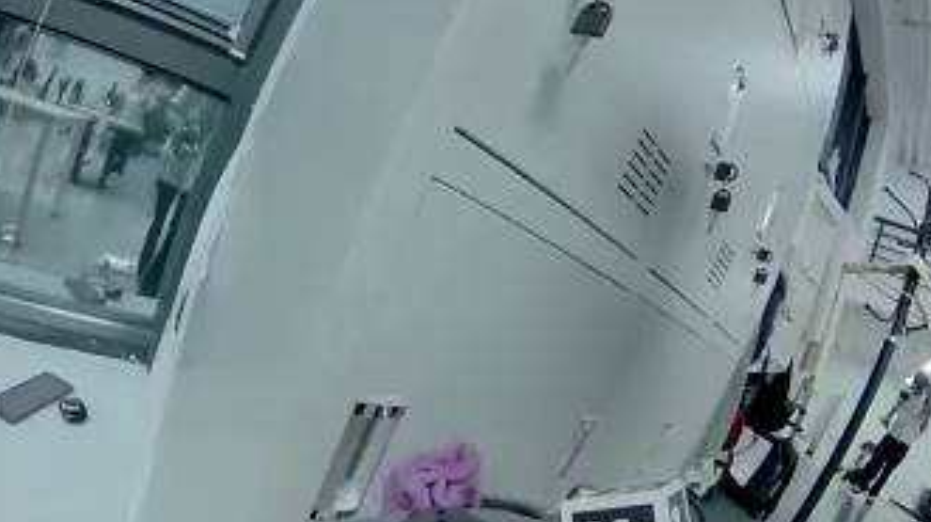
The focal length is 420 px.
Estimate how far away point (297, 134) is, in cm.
36.9
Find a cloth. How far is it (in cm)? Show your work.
Pixel: (444, 475)
Endpoints: (387, 476), (481, 476)
Span in the image = 481 - 387 = 94 px
Real span ≈ 7.3 cm
Distance from the camera = focal length · real span / span in the image = 420 · 7.3 / 94 = 32.6 cm
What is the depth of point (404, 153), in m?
0.227
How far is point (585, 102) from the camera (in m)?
0.287
